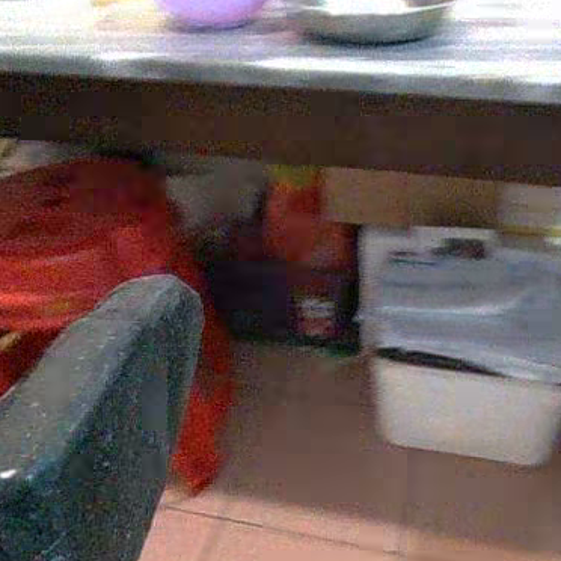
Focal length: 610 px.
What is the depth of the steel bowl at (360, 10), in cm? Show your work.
Real size ≈ 13.2 cm
Edges: (287, 10), (447, 10)
Apparent size = 447 - 287 = 160 px
Distance from the camera = focal length × real size / apparent size = 610 × 13.2 / 160 = 50.3 cm
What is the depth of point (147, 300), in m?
0.083
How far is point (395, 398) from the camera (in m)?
0.989
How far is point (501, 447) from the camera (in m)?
1.001
